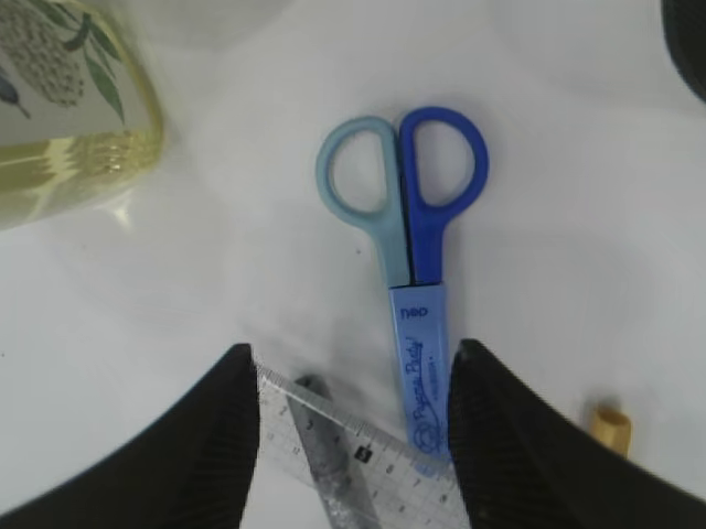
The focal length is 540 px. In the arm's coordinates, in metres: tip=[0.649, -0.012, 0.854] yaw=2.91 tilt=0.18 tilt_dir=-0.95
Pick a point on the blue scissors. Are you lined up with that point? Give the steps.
Blue scissors: at (409, 249)
Spot straight below the gripper: (372, 264)
Error right in the image ≈ 0.013 m
Error up in the image ≈ 0.006 m
Image right, in the arm's axes = (cos(yaw), sin(yaw)) = (cos(2.91), sin(2.91)) = (-0.973, 0.230)
Image up, in the arm's axes = (-sin(yaw), cos(yaw)) = (-0.230, -0.973)
Move = error right × image right + error up × image up = 0.013 × (-0.973, 0.230) + 0.006 × (-0.230, -0.973) = (-0.014, -0.003) m
Target = tip + move = (0.649, -0.012) + (-0.014, -0.003) = (0.635, -0.015) m
Distance to move = √((-0.014)² + (-0.003)²) = 0.014 m
Lined up (within 0.02 m)? 0.014 < 0.02, so yes
